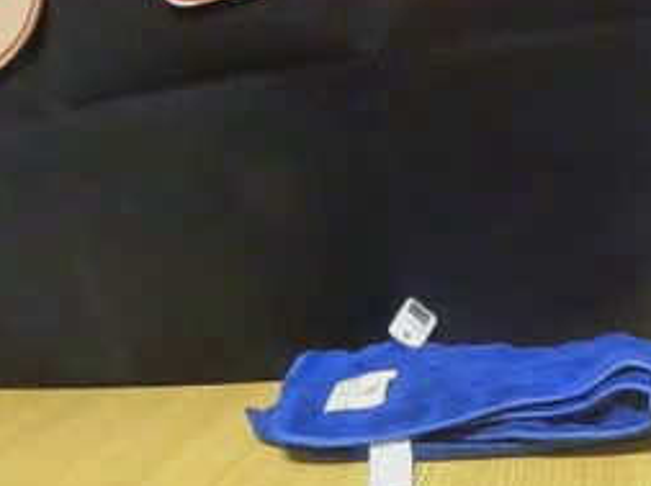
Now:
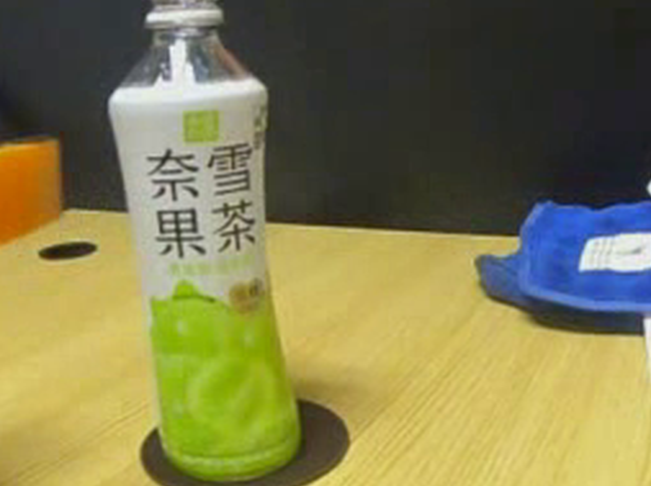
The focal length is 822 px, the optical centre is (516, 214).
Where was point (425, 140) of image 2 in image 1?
[203, 304]
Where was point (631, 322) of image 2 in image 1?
[360, 453]
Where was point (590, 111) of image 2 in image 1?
[332, 267]
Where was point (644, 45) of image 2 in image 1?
[361, 204]
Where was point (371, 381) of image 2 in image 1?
out of view
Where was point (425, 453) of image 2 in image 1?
out of view
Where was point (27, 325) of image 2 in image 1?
out of view
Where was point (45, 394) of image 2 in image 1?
out of view
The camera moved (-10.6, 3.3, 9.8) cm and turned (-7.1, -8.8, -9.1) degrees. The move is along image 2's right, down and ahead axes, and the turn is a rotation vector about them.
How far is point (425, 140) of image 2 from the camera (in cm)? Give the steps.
Match in image 1: (203, 304)
Lens distortion: too large to triangulate
Estimated depth ≈ 65.2 cm
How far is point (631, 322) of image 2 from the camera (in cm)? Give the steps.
Match in image 1: (360, 453)
Lens distortion: too large to triangulate
Estimated depth ≈ 45.9 cm
